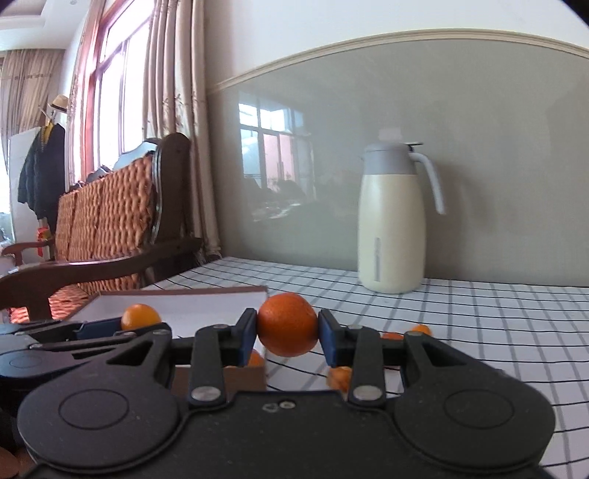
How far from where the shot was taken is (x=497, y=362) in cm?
23.7

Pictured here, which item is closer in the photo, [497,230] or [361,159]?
[497,230]

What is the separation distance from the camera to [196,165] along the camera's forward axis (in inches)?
31.62

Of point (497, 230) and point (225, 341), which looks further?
point (497, 230)

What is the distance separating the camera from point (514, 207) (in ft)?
1.391

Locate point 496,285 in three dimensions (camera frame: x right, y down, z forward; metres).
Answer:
(0.422, 0.071, 0.437)

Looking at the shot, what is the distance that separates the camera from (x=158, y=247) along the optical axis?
694 millimetres

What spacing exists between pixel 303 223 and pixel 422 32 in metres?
0.583

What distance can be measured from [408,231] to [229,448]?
0.470 meters

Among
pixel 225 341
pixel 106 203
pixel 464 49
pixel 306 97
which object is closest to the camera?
pixel 225 341

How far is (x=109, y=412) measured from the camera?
0.137 ft

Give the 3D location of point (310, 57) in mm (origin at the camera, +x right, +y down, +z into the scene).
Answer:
(59, -503, 588)

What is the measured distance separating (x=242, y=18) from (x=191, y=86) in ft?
1.004

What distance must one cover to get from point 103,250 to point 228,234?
533mm

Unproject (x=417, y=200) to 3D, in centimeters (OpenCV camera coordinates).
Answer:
(23.0, -8.9, 44.6)

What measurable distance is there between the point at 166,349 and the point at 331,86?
682 mm

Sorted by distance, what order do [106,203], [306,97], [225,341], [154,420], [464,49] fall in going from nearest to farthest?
[154,420] < [225,341] < [464,49] < [306,97] < [106,203]

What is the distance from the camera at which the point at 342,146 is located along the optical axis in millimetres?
607

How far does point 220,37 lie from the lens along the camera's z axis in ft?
2.415

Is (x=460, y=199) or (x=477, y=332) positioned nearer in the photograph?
(x=477, y=332)

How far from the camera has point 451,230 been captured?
1.684 feet

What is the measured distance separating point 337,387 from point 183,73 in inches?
38.02

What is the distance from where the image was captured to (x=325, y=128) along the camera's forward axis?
62.0cm
